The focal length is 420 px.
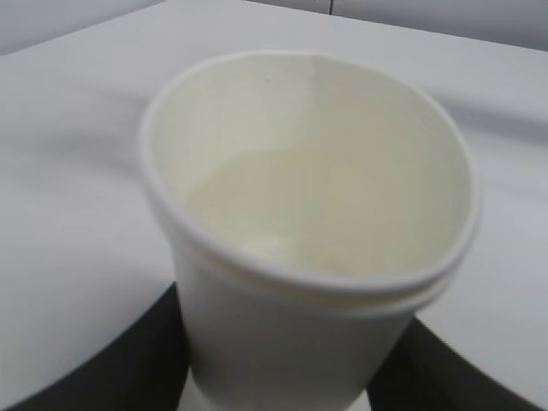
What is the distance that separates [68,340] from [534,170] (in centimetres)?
28.1

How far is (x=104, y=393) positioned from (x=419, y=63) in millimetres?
444

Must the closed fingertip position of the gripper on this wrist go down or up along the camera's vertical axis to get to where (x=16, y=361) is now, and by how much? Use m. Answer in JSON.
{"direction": "down", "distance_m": 0.026}

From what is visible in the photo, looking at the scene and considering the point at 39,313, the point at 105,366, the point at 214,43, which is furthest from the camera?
the point at 214,43

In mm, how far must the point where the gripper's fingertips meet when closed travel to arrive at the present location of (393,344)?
37

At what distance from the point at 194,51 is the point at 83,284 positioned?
0.992 feet

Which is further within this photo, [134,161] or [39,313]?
[134,161]

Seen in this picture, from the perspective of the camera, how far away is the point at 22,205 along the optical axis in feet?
0.694

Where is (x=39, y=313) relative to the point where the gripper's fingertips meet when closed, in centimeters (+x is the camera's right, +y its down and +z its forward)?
(-9.0, 1.4, 4.0)

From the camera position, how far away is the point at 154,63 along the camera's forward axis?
1.263ft

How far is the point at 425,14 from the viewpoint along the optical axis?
0.537 metres

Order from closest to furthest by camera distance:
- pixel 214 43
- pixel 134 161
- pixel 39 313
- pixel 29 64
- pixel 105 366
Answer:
pixel 105 366, pixel 39 313, pixel 134 161, pixel 29 64, pixel 214 43

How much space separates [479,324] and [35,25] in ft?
1.393

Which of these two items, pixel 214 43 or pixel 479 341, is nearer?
pixel 479 341

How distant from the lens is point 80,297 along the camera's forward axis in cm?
16.8

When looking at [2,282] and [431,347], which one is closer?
[431,347]

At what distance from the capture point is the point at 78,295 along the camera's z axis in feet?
0.552

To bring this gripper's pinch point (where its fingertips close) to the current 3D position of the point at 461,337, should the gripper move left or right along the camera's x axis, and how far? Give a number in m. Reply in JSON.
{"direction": "right", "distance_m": 0.071}

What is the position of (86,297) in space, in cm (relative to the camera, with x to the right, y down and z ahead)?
(-7.4, 4.2, 16.8)

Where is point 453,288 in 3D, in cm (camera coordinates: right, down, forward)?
(7.9, 4.2, 18.6)

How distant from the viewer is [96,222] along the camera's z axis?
20.4 centimetres

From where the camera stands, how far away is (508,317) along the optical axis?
0.175 metres

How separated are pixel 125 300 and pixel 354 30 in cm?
45.7

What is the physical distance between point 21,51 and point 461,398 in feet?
1.412

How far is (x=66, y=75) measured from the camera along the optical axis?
1.134 feet

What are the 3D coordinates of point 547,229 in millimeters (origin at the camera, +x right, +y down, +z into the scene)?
(145, 20, 226)

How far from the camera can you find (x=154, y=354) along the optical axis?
0.272 ft
